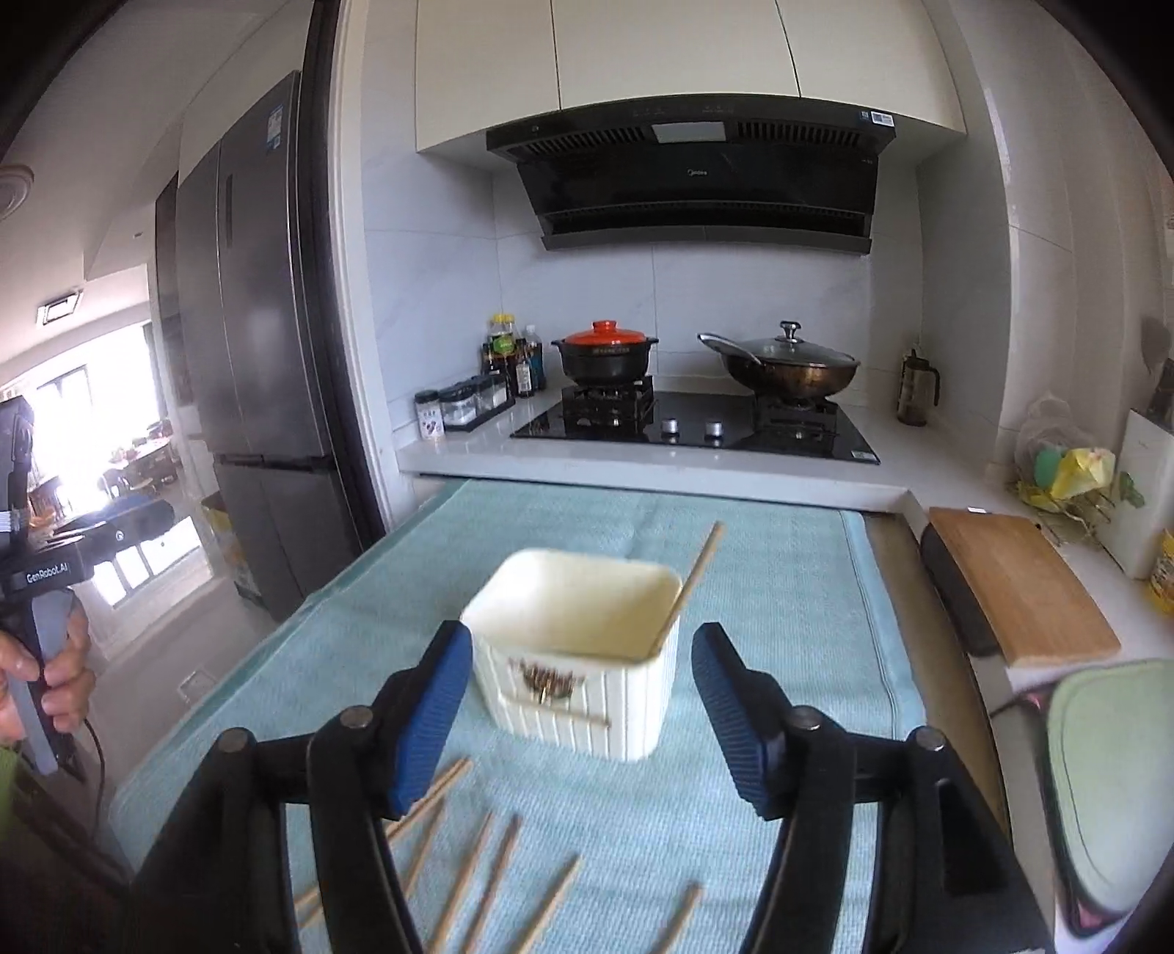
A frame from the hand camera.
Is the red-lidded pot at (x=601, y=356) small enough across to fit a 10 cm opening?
No
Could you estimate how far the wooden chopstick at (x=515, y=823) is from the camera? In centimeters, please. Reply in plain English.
The range from the camera to the wooden chopstick at (x=515, y=823) is 29 cm.
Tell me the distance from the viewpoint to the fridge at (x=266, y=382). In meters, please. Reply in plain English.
The camera is separated from the fridge at (x=266, y=382) by 0.95 m.
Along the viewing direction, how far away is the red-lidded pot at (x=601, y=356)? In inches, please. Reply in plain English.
The depth of the red-lidded pot at (x=601, y=356) is 38 in.
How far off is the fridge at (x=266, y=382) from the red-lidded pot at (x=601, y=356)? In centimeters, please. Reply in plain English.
The Euclidean distance from the red-lidded pot at (x=601, y=356) to the fridge at (x=266, y=382) measures 88 cm.
